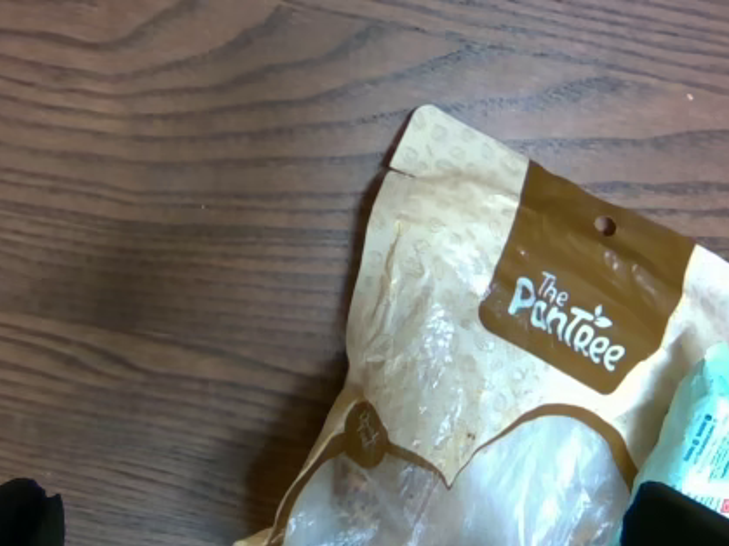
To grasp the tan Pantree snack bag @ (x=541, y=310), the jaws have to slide right.
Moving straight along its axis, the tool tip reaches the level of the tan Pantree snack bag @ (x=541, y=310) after 9.4 centimeters.
